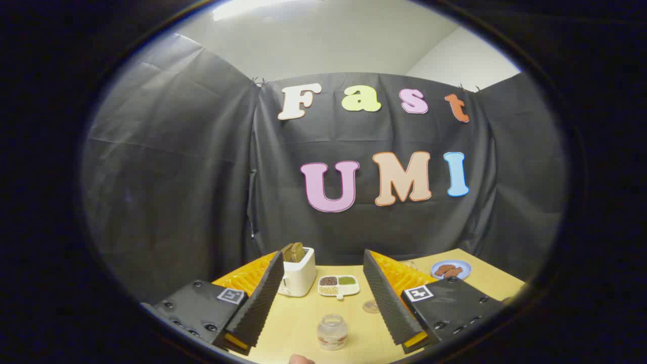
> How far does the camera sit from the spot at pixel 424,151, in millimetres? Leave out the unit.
893
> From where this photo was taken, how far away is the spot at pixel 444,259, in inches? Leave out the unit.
25.8
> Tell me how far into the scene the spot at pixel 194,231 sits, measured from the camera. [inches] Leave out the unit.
20.6
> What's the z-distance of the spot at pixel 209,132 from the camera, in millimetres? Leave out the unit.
624
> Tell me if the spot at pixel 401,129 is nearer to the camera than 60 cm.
No
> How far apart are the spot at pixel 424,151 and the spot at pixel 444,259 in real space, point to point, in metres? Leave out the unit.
0.749
